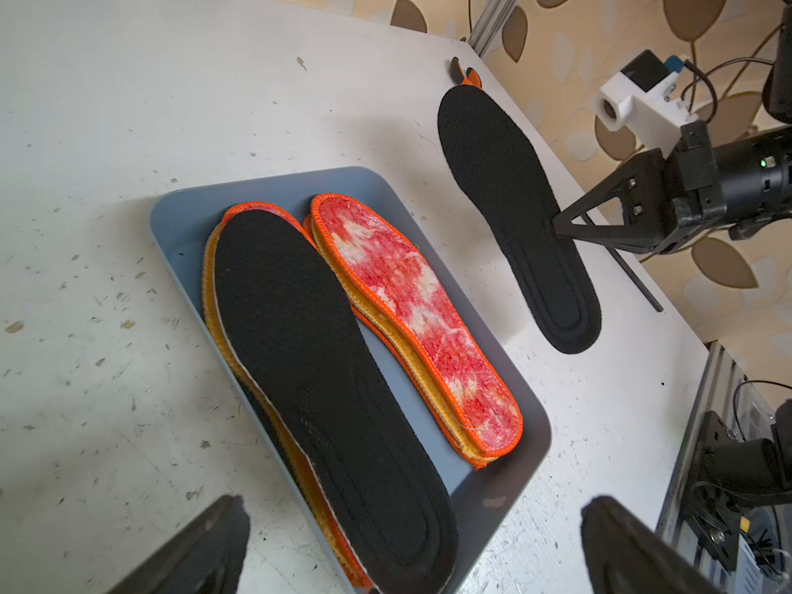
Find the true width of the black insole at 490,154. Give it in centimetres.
5.8 centimetres
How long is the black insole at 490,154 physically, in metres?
0.233 metres
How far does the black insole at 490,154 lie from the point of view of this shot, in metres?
0.298 metres
